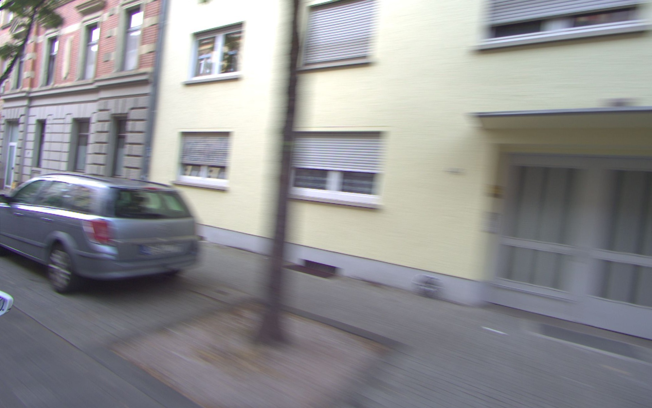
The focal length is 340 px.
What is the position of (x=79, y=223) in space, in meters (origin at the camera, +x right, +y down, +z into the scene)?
(-3.02, 0.12, 4.09)

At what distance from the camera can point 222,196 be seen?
8835 mm

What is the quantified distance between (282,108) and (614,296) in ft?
18.3

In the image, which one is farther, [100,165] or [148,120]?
[100,165]

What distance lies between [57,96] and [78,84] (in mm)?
2240

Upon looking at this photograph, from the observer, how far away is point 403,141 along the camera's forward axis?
20.9ft

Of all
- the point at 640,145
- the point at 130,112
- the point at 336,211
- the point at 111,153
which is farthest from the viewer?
the point at 111,153

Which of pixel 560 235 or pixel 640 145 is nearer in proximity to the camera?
pixel 640 145

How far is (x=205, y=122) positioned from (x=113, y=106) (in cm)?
455

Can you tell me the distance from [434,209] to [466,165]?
0.91 m

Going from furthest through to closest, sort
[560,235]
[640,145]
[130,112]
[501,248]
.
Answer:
[130,112] → [501,248] → [560,235] → [640,145]

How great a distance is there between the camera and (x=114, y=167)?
465 inches

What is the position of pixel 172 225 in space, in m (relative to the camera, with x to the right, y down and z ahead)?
(-2.15, 0.17, 4.66)

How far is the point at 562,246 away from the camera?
5444 millimetres

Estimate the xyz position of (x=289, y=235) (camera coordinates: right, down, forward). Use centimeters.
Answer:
(-37, 21, 325)

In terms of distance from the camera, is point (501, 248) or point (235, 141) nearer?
point (501, 248)

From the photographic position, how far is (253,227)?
27.1 feet

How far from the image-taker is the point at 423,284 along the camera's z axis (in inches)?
238

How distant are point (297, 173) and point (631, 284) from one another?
207 inches

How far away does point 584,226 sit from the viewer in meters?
5.29

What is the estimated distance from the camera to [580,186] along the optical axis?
530 cm

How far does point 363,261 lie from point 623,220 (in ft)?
13.7

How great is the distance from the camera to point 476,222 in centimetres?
568
